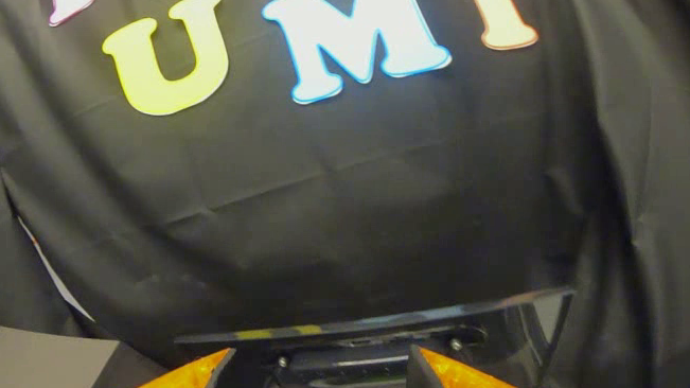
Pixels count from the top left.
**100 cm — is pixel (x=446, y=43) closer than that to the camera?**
yes

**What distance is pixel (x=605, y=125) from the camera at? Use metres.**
It's roughly 0.602 m from the lens.

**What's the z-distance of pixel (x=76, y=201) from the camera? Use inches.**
The camera is 29.0 in from pixel (x=76, y=201).

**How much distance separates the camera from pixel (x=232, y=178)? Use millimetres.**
Approximately 779 mm.

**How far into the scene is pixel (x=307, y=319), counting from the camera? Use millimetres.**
About 894 mm from the camera.

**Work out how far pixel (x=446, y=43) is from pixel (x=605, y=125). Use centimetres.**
Looks like 41.6 cm.

